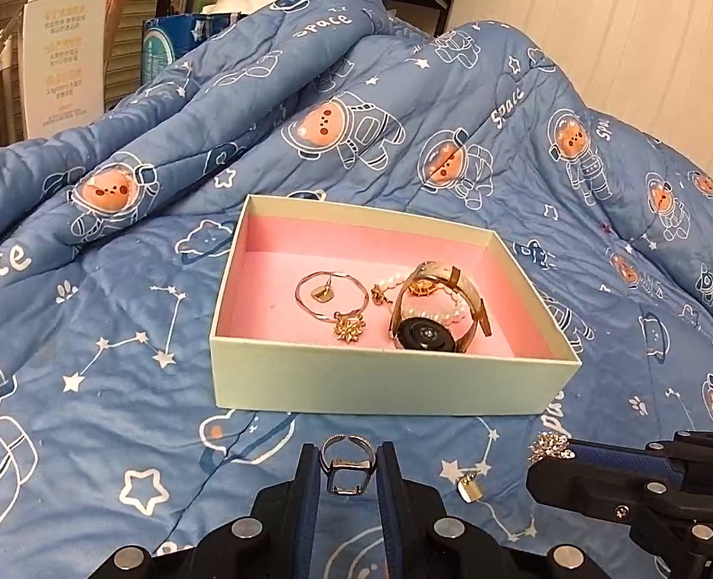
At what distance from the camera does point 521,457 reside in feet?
0.636

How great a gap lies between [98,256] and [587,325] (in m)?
0.417

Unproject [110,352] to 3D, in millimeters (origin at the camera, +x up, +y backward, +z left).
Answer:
(-30, -183, 135)

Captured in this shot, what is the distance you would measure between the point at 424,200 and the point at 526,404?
0.254 m

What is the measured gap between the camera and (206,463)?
0.507ft

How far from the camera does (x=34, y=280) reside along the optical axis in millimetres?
193

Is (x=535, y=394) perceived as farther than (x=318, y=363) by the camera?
Yes

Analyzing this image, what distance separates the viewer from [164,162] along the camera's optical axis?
0.280m

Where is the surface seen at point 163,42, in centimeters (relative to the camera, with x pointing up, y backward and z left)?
(37.0, -43.2, 26.8)

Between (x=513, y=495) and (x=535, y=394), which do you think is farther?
(x=535, y=394)

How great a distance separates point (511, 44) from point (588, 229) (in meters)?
0.269

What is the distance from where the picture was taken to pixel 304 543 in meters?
0.073

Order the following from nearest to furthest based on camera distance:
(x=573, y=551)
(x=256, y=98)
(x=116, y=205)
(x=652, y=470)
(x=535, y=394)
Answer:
1. (x=573, y=551)
2. (x=652, y=470)
3. (x=535, y=394)
4. (x=116, y=205)
5. (x=256, y=98)

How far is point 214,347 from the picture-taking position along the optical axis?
0.157m

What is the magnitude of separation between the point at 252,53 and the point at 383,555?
18.82 inches

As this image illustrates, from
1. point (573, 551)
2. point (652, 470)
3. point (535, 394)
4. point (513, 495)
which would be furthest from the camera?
point (535, 394)

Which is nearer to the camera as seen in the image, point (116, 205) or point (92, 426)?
point (92, 426)

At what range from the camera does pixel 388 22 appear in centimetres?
49.1

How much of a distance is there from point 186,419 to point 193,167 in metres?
0.221

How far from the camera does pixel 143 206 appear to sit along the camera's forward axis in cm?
27.6

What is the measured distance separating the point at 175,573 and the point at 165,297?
20.0 cm

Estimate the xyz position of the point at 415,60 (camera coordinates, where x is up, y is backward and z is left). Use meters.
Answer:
(0.238, -0.350, -0.059)

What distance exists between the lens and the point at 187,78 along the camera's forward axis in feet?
1.211
